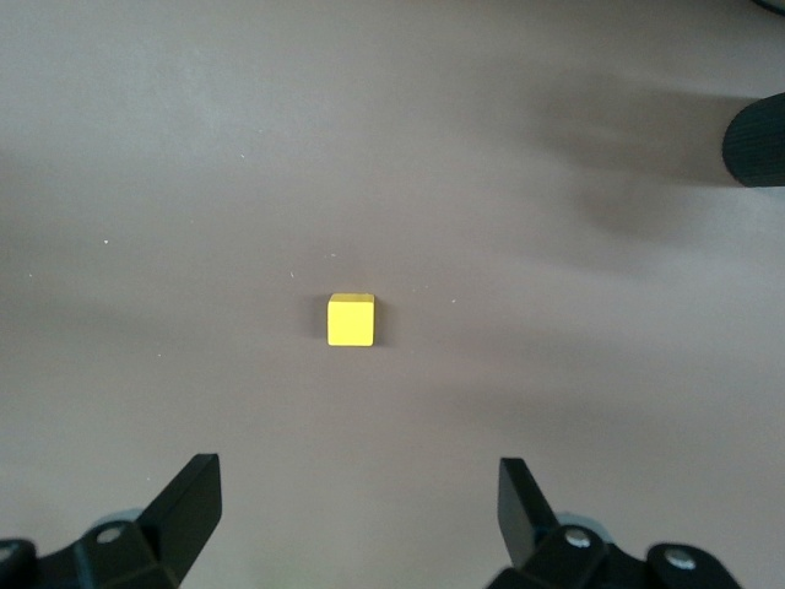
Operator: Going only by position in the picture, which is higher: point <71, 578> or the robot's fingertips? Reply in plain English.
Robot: The robot's fingertips are higher in the picture.
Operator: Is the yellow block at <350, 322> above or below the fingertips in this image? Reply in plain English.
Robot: In the image, the yellow block at <350, 322> is above the fingertips.
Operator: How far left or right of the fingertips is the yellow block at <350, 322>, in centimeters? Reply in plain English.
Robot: The lateral offset of the yellow block at <350, 322> from the gripper fingertips is 3.5cm left.
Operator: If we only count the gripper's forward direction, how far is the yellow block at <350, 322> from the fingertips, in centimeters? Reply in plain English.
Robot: For the fingertips to be even with the yellow block at <350, 322>, the arm must advance 35.3cm.
